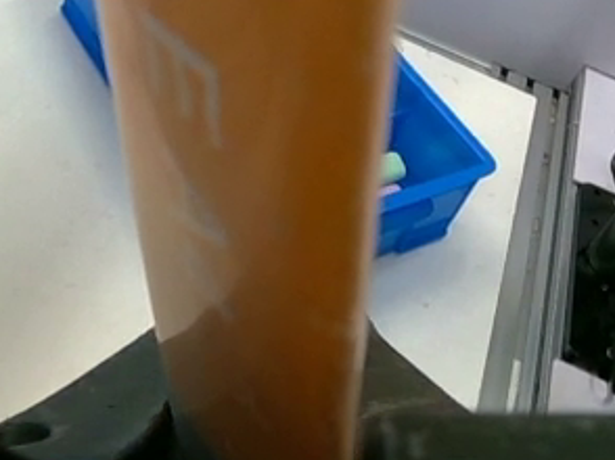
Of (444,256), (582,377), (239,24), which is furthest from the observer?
(444,256)

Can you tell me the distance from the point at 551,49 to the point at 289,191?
878 mm

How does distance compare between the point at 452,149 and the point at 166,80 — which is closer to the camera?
the point at 166,80

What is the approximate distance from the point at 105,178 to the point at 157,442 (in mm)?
544

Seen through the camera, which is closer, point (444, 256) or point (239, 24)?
point (239, 24)

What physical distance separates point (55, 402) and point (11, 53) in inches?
24.63

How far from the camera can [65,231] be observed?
1.836 ft

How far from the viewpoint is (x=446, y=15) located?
2.850ft

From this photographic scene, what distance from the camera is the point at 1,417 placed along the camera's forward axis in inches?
18.37

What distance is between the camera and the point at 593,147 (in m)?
0.792

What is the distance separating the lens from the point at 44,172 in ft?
1.921

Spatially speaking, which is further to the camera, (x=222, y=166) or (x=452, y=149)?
(x=452, y=149)

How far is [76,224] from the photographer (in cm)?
56.4

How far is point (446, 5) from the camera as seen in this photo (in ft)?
2.826

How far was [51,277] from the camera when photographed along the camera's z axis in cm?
53.3

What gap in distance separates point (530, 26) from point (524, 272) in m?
0.320

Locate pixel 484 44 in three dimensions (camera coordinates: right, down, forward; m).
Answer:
(0.191, -0.201, 0.881)

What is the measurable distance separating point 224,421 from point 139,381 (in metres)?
0.026

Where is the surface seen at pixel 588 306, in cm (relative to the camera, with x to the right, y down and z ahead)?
(22.2, 6.0, 65.0)

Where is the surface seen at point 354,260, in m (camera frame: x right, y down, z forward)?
(0.003, 0.002, 0.054)

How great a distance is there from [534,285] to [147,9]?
640mm

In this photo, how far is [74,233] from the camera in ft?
1.839

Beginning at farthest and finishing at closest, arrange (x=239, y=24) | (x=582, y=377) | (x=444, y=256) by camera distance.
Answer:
(x=444, y=256)
(x=582, y=377)
(x=239, y=24)
